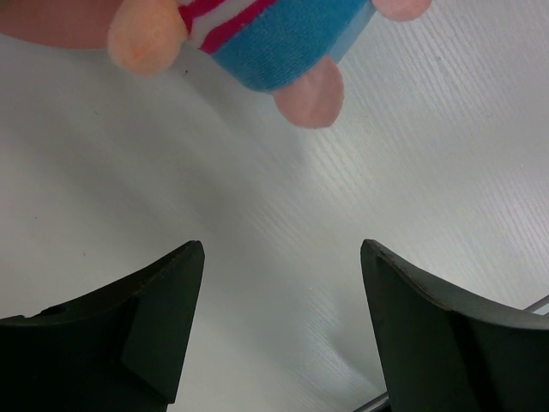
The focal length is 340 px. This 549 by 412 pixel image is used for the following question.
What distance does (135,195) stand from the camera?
208mm

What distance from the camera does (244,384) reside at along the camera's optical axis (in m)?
0.280

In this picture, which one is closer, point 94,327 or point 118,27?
point 94,327

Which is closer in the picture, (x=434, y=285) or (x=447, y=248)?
(x=434, y=285)

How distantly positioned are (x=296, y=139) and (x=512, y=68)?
136 millimetres

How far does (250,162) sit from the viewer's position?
207 millimetres

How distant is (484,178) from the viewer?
0.735ft

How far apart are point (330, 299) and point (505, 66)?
0.189 meters

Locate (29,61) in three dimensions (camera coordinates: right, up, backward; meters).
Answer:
(-0.132, 0.077, -0.175)

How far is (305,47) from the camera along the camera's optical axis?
0.110m

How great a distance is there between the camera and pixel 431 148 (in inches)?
8.37

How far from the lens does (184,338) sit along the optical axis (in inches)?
4.88

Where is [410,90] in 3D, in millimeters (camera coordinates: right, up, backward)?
(78, 69, -198)

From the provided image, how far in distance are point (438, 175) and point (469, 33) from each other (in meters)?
0.084

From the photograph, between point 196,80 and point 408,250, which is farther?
point 408,250

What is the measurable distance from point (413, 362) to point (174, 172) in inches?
6.52

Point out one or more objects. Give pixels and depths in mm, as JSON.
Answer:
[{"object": "blue-bottomed doll", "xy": [274, 43], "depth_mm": 108}]

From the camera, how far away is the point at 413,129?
207 millimetres
